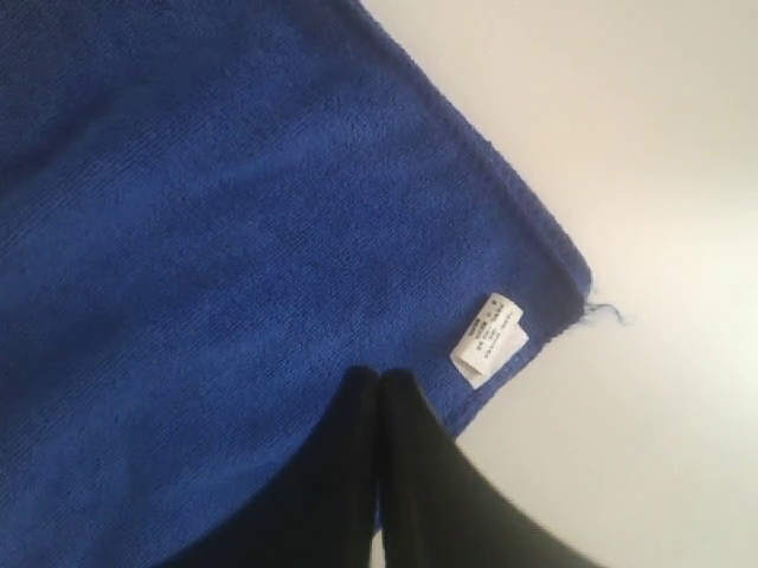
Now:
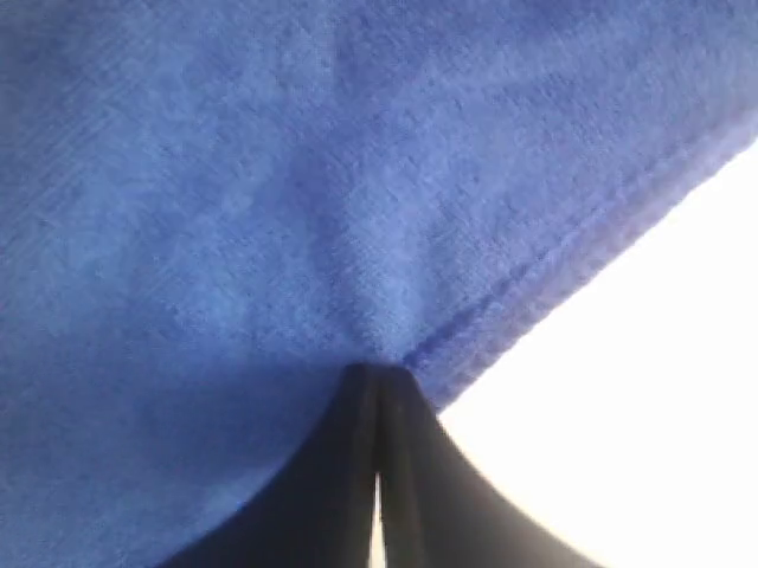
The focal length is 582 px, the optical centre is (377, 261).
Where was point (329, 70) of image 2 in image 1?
[125, 481]
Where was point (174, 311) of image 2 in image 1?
out of view
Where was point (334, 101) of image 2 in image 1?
[129, 497]
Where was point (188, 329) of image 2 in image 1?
out of view
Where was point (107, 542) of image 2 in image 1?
out of view
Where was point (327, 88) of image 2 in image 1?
[124, 491]
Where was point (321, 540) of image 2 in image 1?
on the gripper
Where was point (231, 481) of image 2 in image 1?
out of view
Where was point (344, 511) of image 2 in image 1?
on the gripper
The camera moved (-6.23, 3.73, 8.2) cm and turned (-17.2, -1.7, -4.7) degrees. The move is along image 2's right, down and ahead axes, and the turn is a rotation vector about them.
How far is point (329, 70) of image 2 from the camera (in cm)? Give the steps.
Same point in image 1: (125, 481)
Lens distortion: small
Without the rotation = (125, 481) rotated by (17.2, 1.7, 4.7) degrees = (150, 277)
Shift in y = 277 − 70 = 207 px
Pixels from centre = 277 − 261 = 16 px
Depth = (focal length × move down − pixels from centre × move ahead) ÷ shift = (582 × 3.73 − 16 × 8.2) ÷ 207 = (2170.86 − 131.2) ÷ 207 = 2039.66 ÷ 207 = 9.9 cm
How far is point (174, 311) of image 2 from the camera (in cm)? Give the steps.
Same point in image 1: out of view, so can't triangulate
Depth by eye ≈ 10.9 cm
